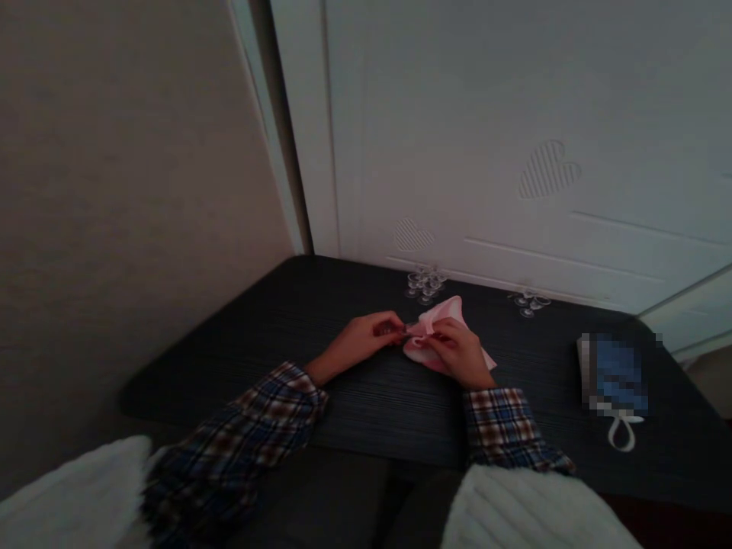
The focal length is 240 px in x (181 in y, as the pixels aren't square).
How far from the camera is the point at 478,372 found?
279mm

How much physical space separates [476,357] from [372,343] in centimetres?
13.6

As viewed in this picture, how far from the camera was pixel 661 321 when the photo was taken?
1.289 feet

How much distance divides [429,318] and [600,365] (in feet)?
0.91

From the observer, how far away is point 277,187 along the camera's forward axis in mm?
450

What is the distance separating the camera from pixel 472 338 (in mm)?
291

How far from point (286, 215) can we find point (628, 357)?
64.2cm

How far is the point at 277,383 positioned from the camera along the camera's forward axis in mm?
274

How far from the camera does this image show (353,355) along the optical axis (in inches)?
12.39

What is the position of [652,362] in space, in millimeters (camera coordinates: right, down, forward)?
(488, 205, 303)

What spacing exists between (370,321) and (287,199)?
0.32m

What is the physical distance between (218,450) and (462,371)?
24.4cm

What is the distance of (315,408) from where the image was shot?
27.1 centimetres

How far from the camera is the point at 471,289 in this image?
496 mm

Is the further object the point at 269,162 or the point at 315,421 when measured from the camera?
the point at 269,162

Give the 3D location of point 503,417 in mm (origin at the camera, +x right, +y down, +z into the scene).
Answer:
(141, 200, 223)

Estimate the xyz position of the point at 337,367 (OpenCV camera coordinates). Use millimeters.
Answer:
(-32, 148, 306)

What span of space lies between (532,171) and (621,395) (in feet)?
1.46

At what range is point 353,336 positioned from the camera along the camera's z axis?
32.3cm
